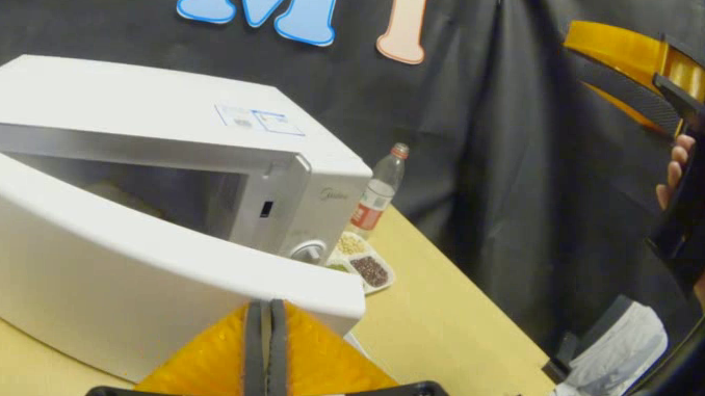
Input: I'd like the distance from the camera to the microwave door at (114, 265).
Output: 12.1 centimeters
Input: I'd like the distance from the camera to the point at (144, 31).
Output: 43.9 centimeters
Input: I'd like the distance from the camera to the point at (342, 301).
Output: 15.9 centimeters
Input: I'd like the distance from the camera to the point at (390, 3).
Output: 73.9 centimeters
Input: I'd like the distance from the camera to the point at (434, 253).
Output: 79.6 centimeters
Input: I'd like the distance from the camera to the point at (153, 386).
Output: 7.4 centimeters
